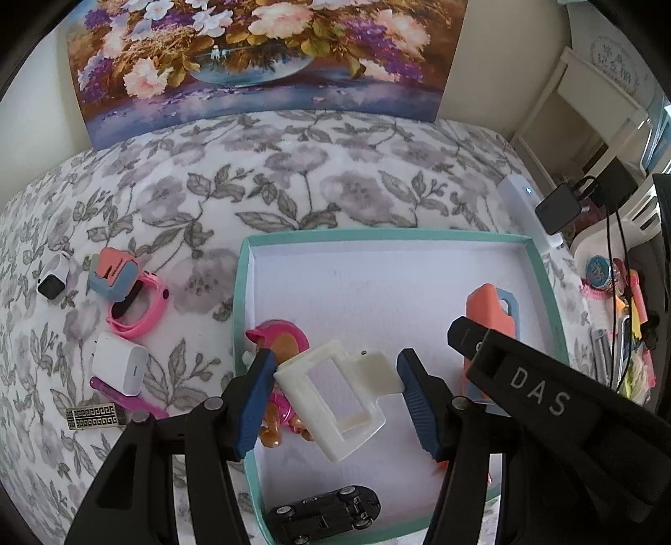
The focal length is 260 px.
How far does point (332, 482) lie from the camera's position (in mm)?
148

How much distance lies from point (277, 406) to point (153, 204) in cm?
24.6

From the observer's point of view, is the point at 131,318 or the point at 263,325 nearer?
the point at 263,325

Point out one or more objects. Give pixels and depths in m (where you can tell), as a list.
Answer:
- white charger (122,369): 0.137 m
- pink watch (140,312)
- floral cloth (293,176): 0.250 m
- black toy car (327,513)

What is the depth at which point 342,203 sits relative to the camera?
0.242 m

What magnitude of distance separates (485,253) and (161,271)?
0.320 meters

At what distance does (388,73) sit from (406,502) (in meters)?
0.484

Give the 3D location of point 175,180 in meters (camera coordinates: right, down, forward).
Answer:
(-0.183, -0.124, 0.236)

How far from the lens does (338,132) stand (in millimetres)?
291

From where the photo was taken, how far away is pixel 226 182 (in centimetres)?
23.9

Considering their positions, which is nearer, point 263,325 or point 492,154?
point 263,325

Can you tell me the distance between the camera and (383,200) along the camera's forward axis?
9.87 inches

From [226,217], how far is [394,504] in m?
0.290

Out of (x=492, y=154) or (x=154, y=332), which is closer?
(x=154, y=332)

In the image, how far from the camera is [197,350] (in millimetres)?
176

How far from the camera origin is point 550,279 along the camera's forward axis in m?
0.247

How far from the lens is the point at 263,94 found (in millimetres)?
278

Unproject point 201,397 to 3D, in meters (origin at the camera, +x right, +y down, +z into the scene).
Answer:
(-0.100, 0.082, 0.163)
